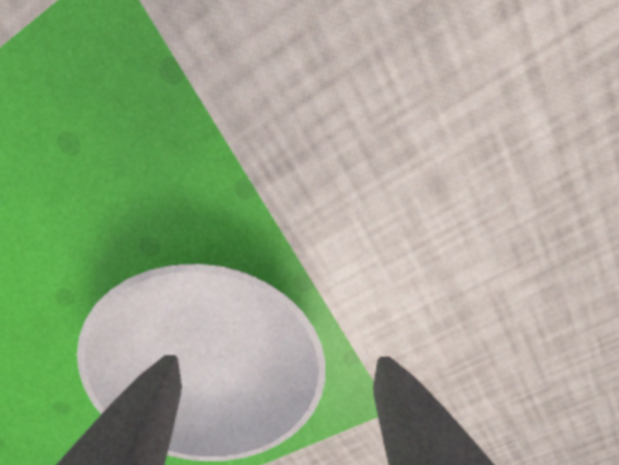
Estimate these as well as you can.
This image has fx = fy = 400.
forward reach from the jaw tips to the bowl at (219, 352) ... 2.2in
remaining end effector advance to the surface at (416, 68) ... 2.6in
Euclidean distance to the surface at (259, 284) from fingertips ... 1.5in
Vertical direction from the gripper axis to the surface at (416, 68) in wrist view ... Up
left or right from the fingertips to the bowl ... Left
